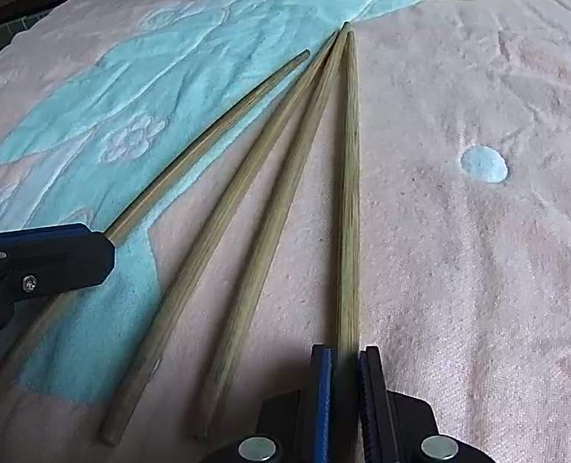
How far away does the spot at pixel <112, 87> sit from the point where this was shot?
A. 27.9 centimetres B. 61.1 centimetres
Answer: A.
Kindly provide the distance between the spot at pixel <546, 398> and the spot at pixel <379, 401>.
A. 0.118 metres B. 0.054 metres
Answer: B.
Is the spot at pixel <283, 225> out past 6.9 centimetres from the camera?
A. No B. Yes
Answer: B.
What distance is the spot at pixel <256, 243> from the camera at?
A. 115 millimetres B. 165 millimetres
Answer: B.
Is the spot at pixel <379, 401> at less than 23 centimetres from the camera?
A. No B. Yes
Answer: B.
